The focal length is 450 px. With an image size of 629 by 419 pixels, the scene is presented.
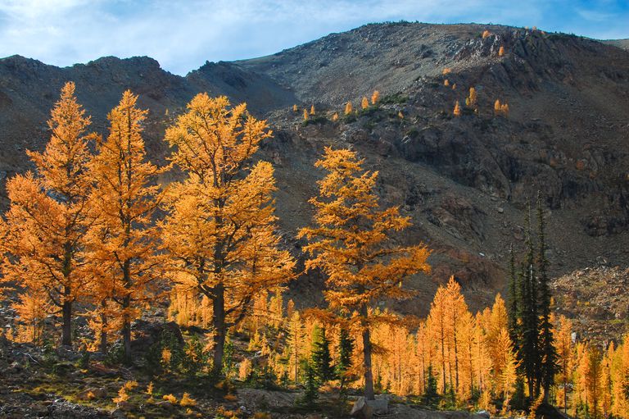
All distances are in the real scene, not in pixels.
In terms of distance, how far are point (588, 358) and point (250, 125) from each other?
3966cm

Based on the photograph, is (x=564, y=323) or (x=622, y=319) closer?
(x=564, y=323)

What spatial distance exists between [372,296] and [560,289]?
226 ft

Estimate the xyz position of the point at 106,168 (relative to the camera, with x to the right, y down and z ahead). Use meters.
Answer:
(-8.80, -1.73, 19.09)

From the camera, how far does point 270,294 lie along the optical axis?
207 feet

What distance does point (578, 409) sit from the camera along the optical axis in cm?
4666

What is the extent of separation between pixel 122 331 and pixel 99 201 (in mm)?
5962

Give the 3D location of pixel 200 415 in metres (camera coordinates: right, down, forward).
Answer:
(-3.52, 6.33, 13.91)

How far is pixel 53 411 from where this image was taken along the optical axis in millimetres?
12109

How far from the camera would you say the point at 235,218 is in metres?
17.9

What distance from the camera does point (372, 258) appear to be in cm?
1869

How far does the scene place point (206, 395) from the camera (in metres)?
15.8

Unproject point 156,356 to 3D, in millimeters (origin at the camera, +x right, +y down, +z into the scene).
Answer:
(-6687, 6218, 19172)

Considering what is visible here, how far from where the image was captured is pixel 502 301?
169 ft

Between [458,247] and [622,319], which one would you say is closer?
[622,319]

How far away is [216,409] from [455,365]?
2844 cm

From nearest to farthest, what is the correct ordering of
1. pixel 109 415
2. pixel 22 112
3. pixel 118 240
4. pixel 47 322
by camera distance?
pixel 109 415
pixel 118 240
pixel 47 322
pixel 22 112

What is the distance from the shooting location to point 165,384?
16.4 m

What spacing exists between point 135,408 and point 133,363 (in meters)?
5.84

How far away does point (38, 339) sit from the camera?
2680cm

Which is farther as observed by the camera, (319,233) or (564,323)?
(564,323)

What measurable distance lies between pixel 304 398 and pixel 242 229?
7.01m

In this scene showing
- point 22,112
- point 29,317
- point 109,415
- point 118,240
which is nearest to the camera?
point 109,415
